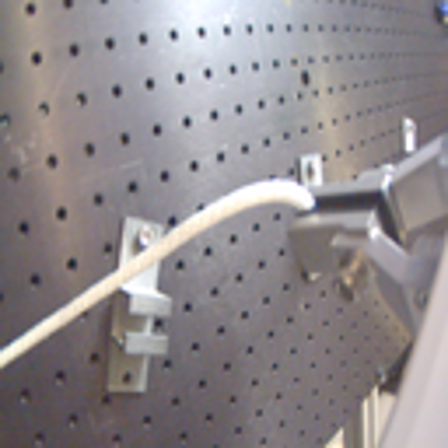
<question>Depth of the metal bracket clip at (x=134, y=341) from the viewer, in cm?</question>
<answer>21.2</answer>
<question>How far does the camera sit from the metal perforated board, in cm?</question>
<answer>22.5</answer>
